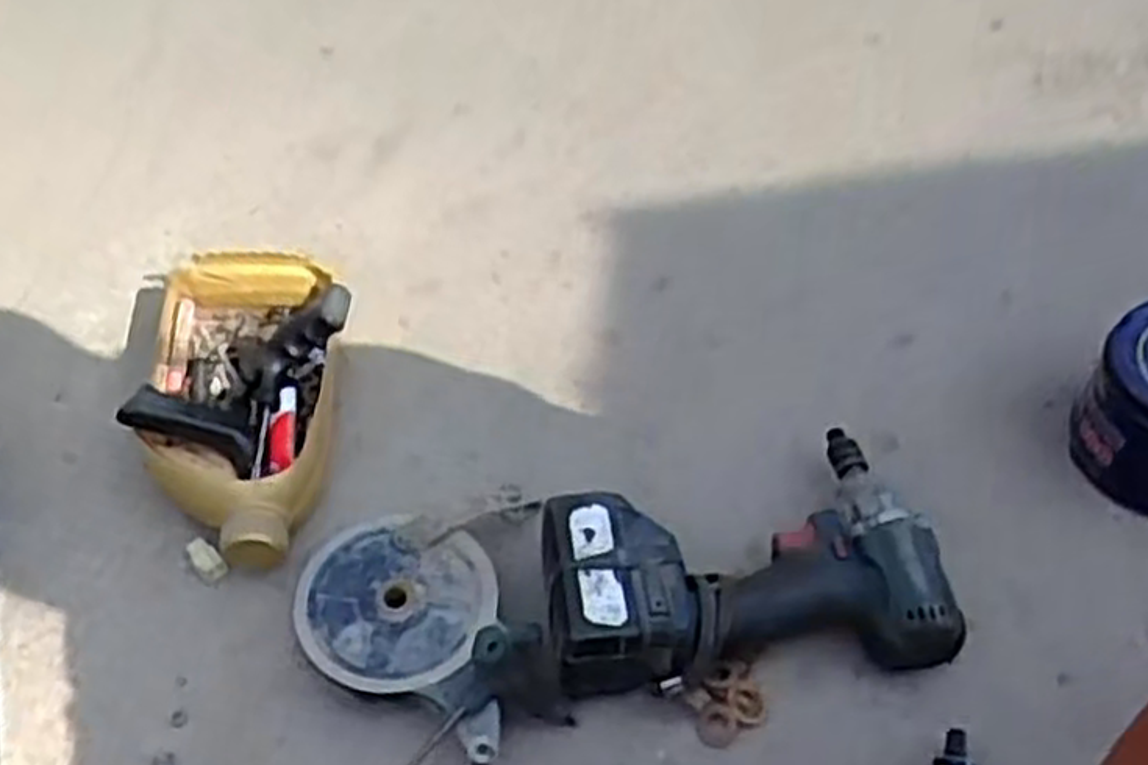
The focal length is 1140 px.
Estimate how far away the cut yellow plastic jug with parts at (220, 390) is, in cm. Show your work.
Edges: (232, 251), (232, 565)
Physical size ~ 22.3 cm
Apparent size = 565 - 251 = 314 px
Distance = focal length * physical size / apparent size = 1140 * 22.3 / 314 = 81.0 cm
